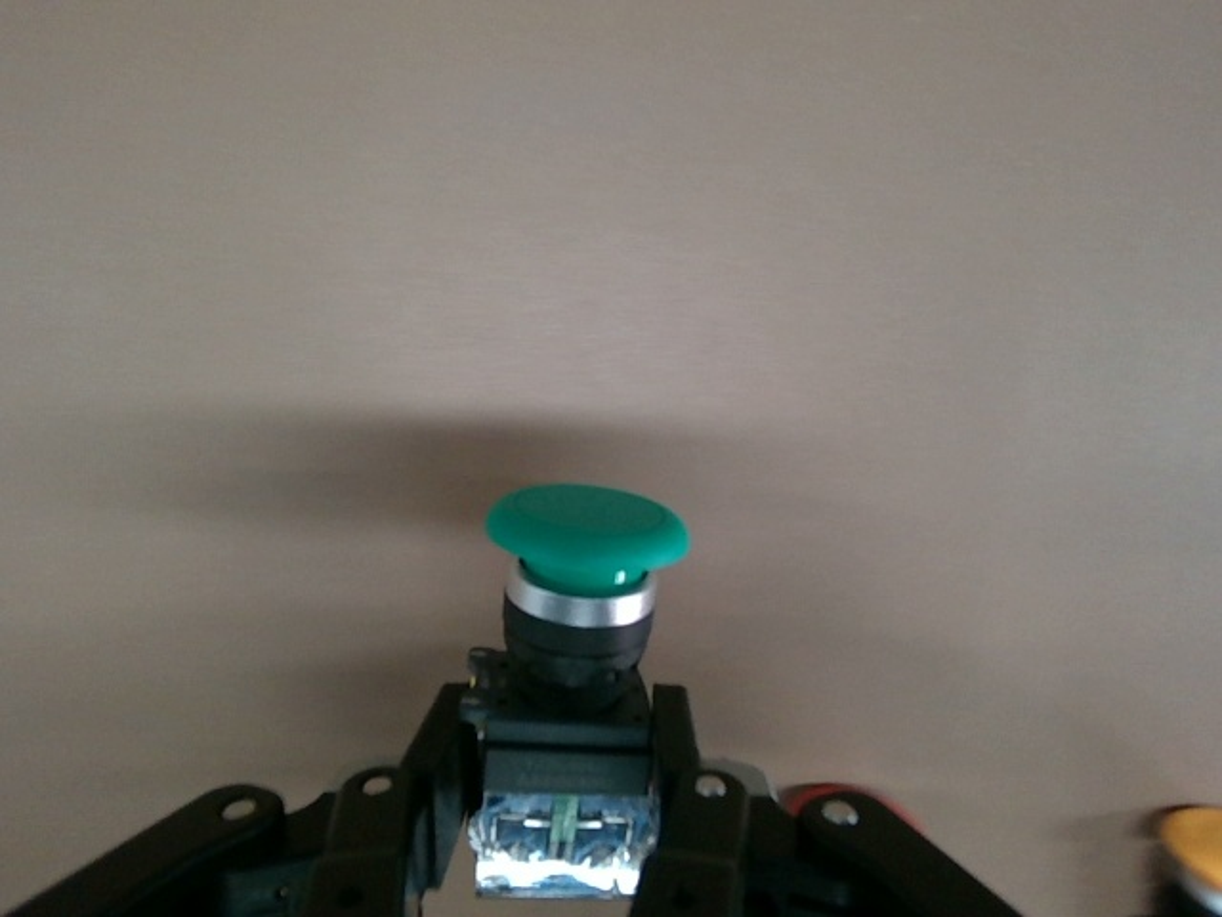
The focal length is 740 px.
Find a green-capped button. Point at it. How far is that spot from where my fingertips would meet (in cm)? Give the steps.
Where the fingertips would meet: pixel (567, 730), depth ~ 16.4 cm
Green-capped button: pixel (587, 539), depth ~ 13.4 cm
Ahead = object depth - fingertip depth = 13.4 - 16.4 = -3.0 cm
Right of the fingertips ~ 0.6 cm
Down from the fingertips ~ -4.6 cm
Distance = sqrt(ahead**2 + right**2 + down**2) = sqrt((-3.0)**2 + 0.6**2 + (-4.6)**2) = 5.5 cm
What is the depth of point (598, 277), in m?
0.212
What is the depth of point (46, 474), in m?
0.202
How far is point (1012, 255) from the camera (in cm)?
22.4
